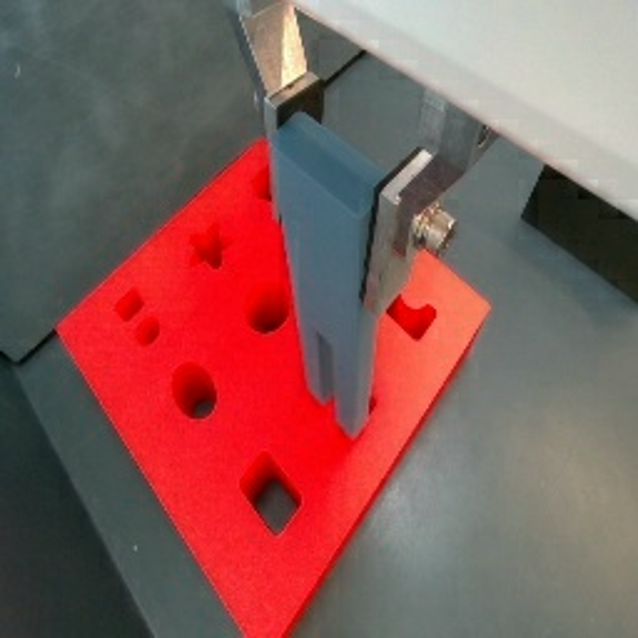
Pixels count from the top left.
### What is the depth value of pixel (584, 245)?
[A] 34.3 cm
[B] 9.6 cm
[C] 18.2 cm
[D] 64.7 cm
A

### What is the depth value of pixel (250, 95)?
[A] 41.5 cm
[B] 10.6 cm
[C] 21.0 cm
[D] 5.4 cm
A

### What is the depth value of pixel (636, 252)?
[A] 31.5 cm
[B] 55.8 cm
A

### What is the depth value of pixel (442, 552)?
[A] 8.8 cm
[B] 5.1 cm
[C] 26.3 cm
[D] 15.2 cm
C

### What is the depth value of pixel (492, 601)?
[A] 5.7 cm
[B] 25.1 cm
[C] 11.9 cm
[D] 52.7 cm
B

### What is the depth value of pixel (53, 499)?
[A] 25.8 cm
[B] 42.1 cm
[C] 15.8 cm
A

